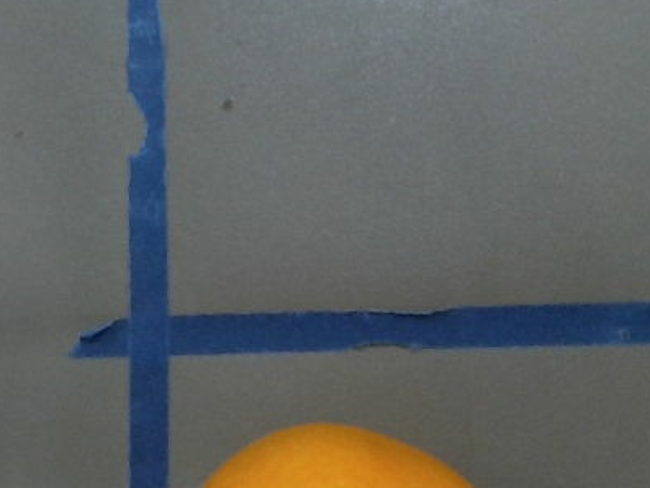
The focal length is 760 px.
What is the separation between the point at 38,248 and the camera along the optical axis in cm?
18.6

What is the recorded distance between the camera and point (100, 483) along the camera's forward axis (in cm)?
18.1

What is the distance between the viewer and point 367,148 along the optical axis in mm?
186

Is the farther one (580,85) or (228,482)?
(580,85)

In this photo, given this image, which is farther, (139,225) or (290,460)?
(139,225)

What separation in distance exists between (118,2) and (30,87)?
32 mm

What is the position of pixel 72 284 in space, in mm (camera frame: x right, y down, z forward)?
(-63, 10, 185)

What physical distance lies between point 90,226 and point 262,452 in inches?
2.94

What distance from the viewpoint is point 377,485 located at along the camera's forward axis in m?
0.137

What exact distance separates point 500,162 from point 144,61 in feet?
0.301

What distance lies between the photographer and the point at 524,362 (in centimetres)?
18.2

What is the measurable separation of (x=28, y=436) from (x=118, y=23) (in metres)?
0.106

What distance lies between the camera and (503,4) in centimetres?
18.8

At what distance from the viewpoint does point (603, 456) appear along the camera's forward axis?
0.589 ft

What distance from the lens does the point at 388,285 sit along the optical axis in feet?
0.602

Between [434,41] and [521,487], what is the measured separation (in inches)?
4.23

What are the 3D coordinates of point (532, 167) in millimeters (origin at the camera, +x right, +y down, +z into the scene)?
(50, -18, 185)

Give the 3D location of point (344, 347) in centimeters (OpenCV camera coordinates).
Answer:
(0.5, 2.5, 18.2)

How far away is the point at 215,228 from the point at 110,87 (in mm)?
45

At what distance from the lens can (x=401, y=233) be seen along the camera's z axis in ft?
0.605

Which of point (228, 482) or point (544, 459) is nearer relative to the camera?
point (228, 482)
